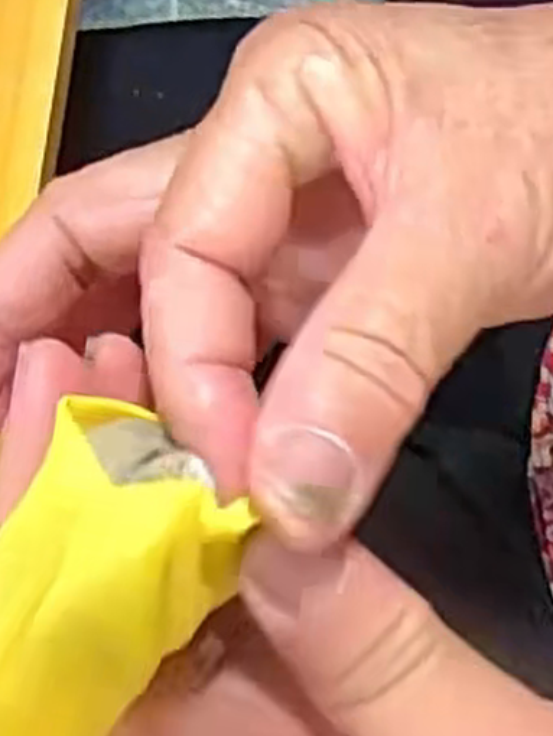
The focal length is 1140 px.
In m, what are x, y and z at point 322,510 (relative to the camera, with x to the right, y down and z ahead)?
(0.006, 0.019, 0.167)

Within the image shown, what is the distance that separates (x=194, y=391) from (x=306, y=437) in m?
0.02

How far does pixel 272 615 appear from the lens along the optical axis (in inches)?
7.18

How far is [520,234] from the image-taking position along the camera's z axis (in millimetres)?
177

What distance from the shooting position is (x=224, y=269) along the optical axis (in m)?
0.18

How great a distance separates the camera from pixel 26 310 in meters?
0.21

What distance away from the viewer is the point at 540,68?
7.19 inches

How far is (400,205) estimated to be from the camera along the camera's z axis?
182 millimetres

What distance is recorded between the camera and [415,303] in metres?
0.17

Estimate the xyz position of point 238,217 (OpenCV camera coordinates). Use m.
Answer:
(-0.006, -0.025, 0.185)

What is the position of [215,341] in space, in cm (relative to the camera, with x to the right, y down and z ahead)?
(-1.0, -0.5, 18.1)

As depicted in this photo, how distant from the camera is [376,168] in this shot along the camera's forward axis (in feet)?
0.62

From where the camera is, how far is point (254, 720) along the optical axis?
19.4 cm
